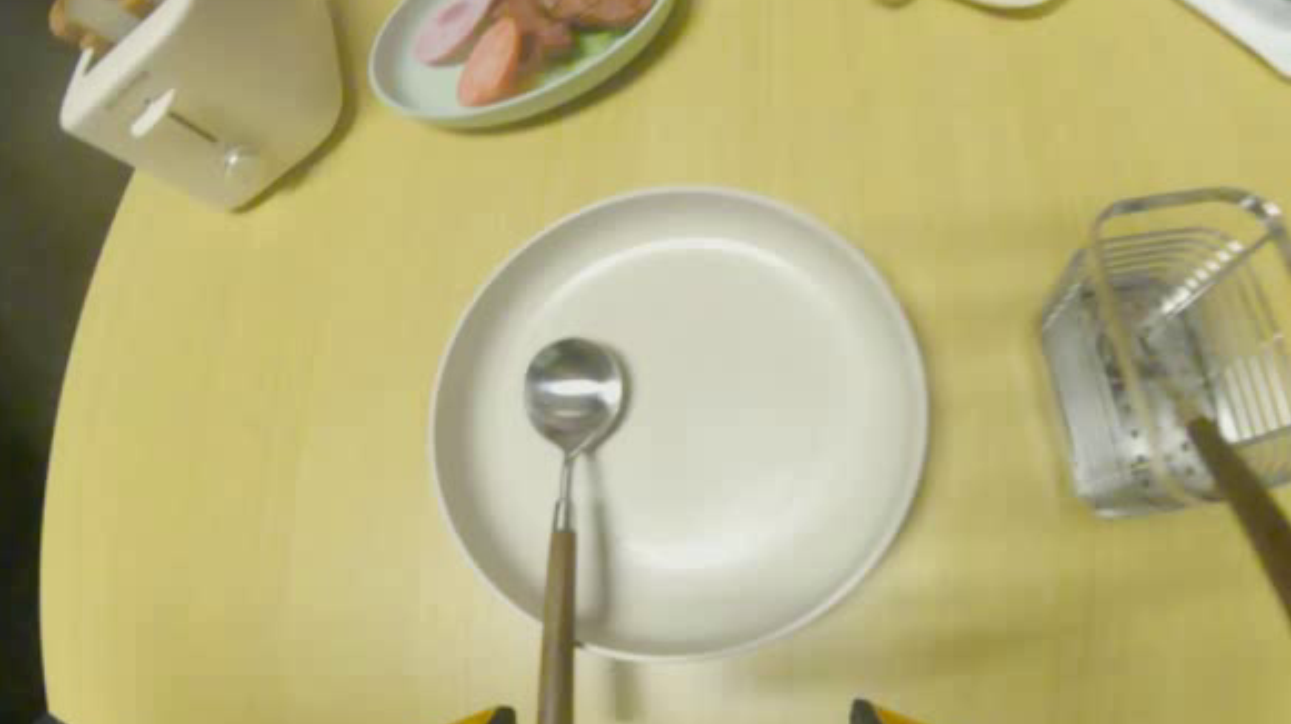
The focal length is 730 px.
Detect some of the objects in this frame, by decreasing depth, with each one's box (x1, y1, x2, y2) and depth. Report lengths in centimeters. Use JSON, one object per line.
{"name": "cooked meat piece", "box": [456, 20, 529, 107], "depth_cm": 34.2}
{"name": "white round plate", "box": [431, 187, 927, 662], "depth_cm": 29.0}

